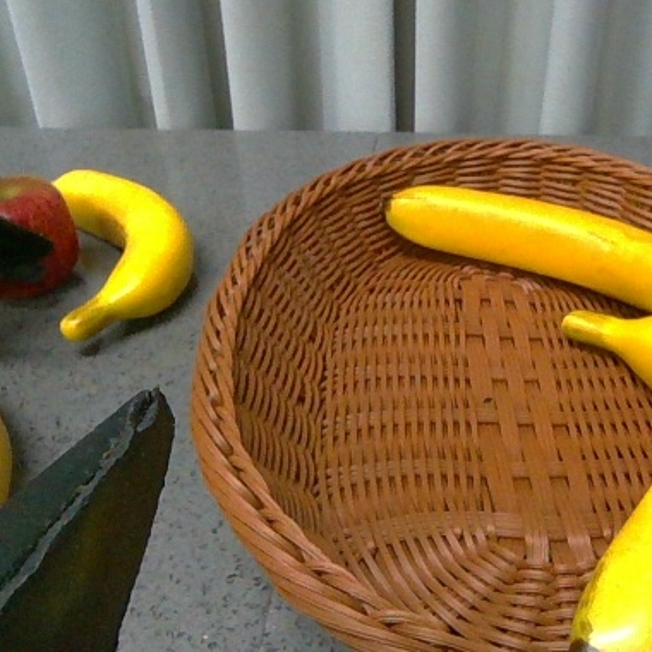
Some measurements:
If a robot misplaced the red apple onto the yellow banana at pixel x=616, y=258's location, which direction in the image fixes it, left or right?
left

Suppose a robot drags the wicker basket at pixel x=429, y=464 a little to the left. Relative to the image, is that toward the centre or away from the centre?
toward the centre

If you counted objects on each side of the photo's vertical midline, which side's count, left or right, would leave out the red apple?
right

